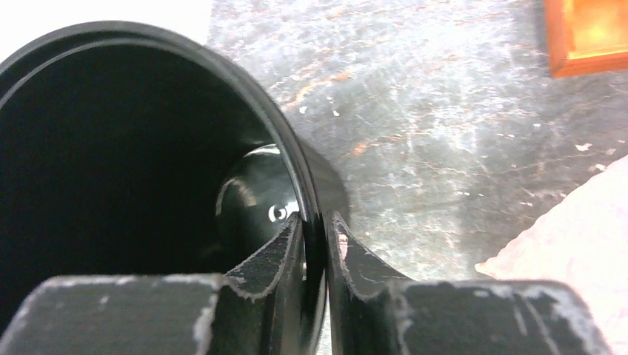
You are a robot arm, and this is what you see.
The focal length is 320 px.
Pick the nearer of the surface at [259, 177] and the surface at [315, 17]. the surface at [259, 177]
Do you think the surface at [176, 103] or the surface at [138, 49] is closer to the camera? the surface at [138, 49]
Quick sanity check: the surface at [562, 234] more than 20 centimetres out from the camera? (yes/no) yes
Quick one: depth of the surface at [554, 202] (cm)? A rough figure will do. Say it as you would aloud. thirty-two centimetres
Please tell me the depth of the surface at [585, 68] as seen from the camera. Give it in cm. A rough figure will do. Say it as you would aloud. thirty-one centimetres
What is the Euclidean distance between the surface at [585, 68] and the surface at [554, 202] (cm)? A rough figure will do. Say it as you would aloud. thirteen centimetres
